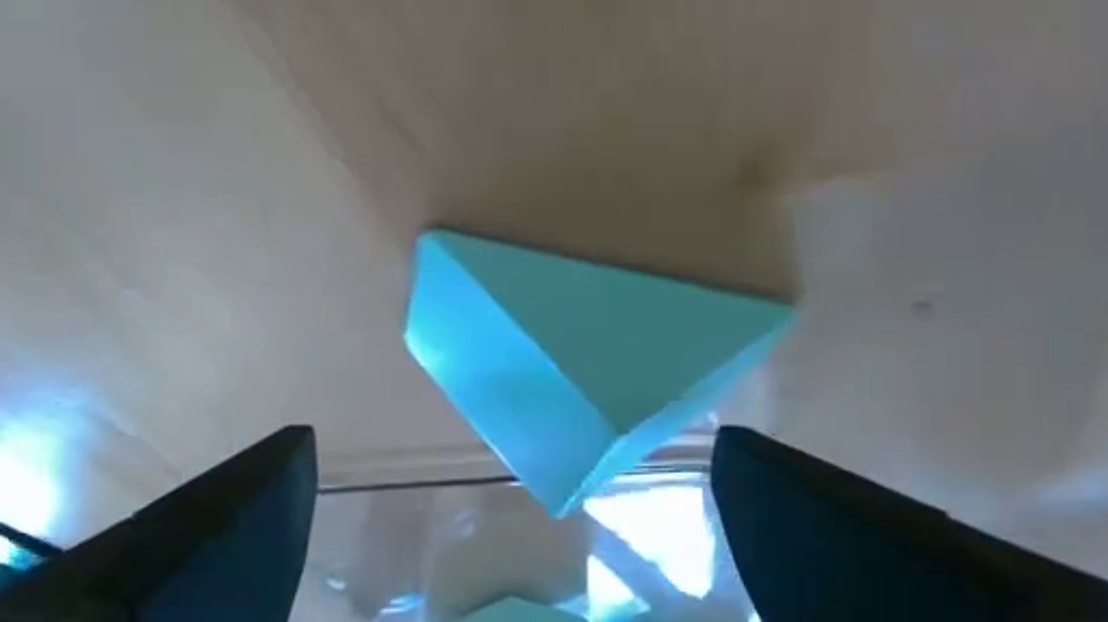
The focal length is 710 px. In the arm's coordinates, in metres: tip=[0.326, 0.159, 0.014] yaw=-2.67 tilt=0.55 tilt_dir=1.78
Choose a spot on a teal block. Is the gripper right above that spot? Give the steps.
Teal block: at (580, 363)
Going straight down, the gripper lands at: (525, 454)
Error right in the picture ≈ 0.005 m
Error up in the picture ≈ 0.023 m
Picture right, in the arm's axes = (cos(yaw), sin(yaw)) = (cos(-2.67), sin(-2.67)) = (-0.891, -0.454)
Picture up, in the arm's axes = (-sin(yaw), cos(yaw)) = (0.454, -0.891)
Move = error right × picture right + error up × picture up = 0.005 × (-0.891, -0.454) + 0.023 × (0.454, -0.891) = (0.006, -0.023) m
New position = tip + move = (0.326, 0.159) + (0.006, -0.023) = (0.332, 0.136) m
Length of the move = √(0.006² + (-0.023)²) = 0.024 m
Lined up (within 0.02 m)? 0.024 ≥ 0.02, so no
